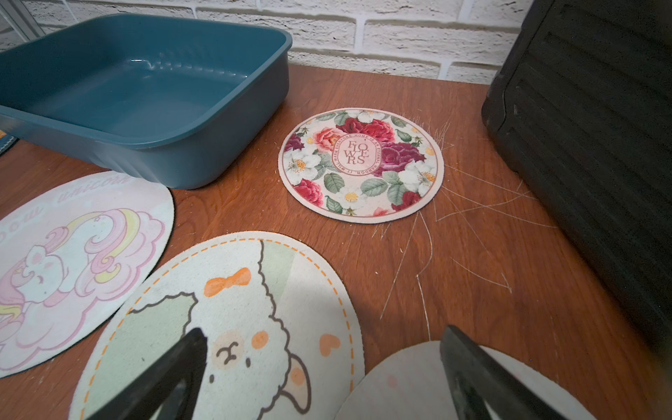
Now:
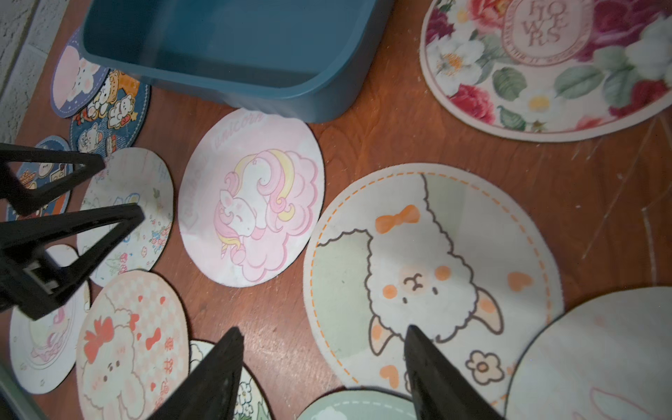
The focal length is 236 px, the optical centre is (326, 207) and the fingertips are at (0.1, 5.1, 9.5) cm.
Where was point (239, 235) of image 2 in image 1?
[26, 302]
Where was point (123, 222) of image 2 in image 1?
out of view
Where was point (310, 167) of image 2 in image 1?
[157, 228]
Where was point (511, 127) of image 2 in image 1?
[333, 210]
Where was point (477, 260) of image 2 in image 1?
[294, 323]
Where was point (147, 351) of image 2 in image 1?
out of view
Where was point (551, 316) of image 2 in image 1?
[354, 382]
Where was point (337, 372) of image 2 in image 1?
out of view
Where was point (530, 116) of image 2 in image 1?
[345, 204]
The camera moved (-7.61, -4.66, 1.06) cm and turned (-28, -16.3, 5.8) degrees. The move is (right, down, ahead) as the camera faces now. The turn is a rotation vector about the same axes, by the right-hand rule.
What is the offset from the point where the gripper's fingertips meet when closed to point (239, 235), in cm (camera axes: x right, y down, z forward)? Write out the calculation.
In image 1: (26, 302)
Lens distortion: small
Corrected for the turn = (26, 302) rotated by (28, 16.3, -5.8) degrees = (173, 192)
Disparity in x = 173 - 239 = -66 px
Pixels from centre = 173 - 326 = -153 px
Depth = (focal length · move right - pixels from centre · move ahead) / disparity = (236 · (-7.61) - (-153) · 1.06) / (-66) = (-1795.96 - (-162.18)) / (-66) = -1633.78 / (-66) = 24.8 cm
Right of the camera = (x - centre x) · depth / focal length = (239 - 326) · 24.8 / 236 = -9.1 cm
Down from the camera = (y - centre y) · depth / focal length = (235 - 207) · 24.8 / 236 = 2.9 cm
From the fingertips = (right, down, depth) - fingertips = (-9.1, 2.9, 24.8) - (0.1, 5.1, 9.5) = (-9.2, -2.2, 15.3) cm
Between the fingers? no
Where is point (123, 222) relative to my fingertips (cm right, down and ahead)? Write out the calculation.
In image 1: out of view, so can't triangulate
Depth by eye ≈ 19.6 cm
Right of the camera = (x - centre x) · depth / focal length = (123 - 326) · 19.6 / 236 = -16.9 cm
Down from the camera = (y - centre y) · depth / focal length = (222 - 207) · 19.6 / 236 = 1.2 cm
From the fingertips = (right, down, depth) - fingertips = (-16.9, 1.2, 19.6) - (0.1, 5.1, 9.5) = (-17.0, -3.9, 10.1) cm
Between the fingers? no
